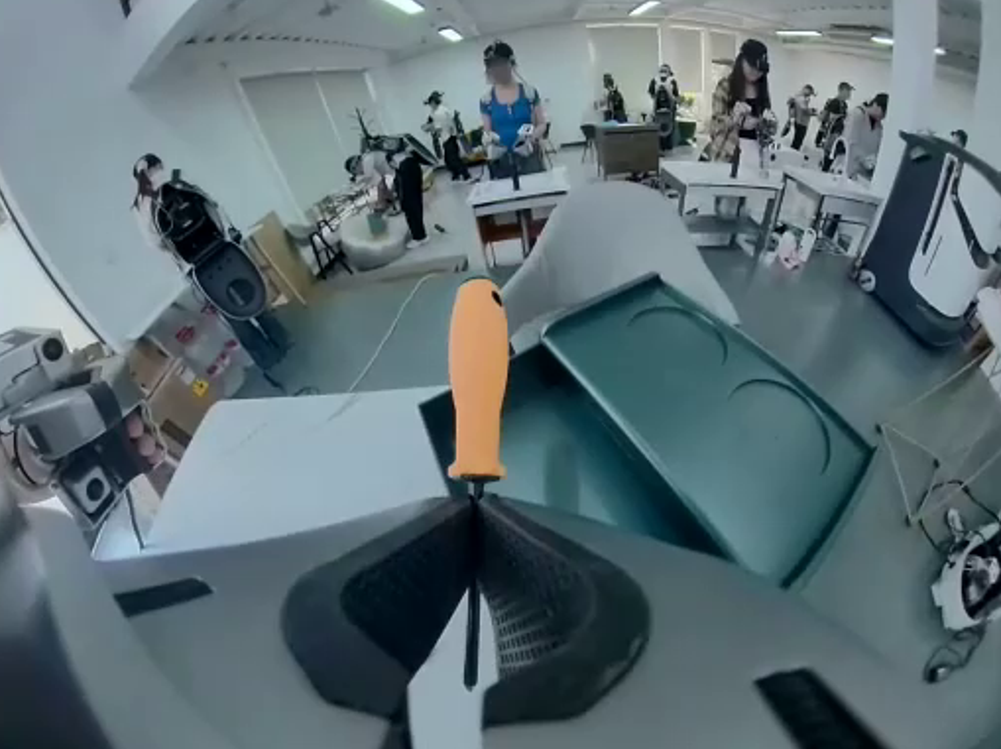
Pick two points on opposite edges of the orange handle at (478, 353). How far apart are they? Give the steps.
Actual size ~ 7.9 cm
Edges: (478, 280), (478, 480)
Apparent size = 480 - 280 = 200 px
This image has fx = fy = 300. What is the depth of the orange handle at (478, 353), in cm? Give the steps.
Depth = focal length * actual size / apparent size = 300 * 7.9 / 200 = 11.8 cm
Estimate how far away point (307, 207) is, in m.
3.094
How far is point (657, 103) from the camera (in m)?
3.319
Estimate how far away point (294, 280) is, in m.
2.727
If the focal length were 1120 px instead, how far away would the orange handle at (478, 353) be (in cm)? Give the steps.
Depth = focal length * actual size / apparent size = 1120 * 7.9 / 200 = 44.2 cm
